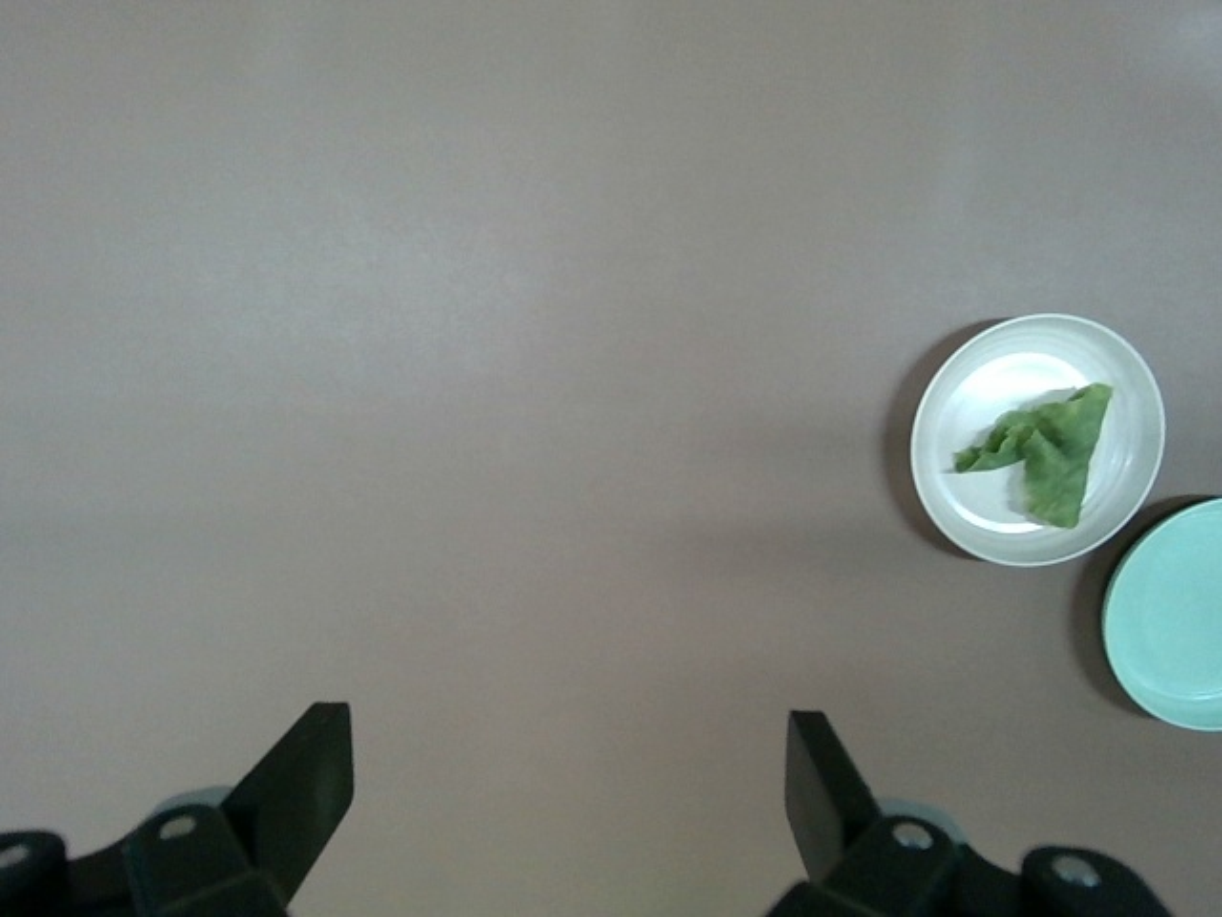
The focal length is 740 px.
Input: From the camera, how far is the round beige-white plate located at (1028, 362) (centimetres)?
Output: 57.6 centimetres
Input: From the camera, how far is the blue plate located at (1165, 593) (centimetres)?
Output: 60.7 centimetres
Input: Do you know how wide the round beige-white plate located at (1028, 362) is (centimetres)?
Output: 19.9 centimetres
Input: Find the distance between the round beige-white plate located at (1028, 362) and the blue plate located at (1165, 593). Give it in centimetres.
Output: 23.1 centimetres
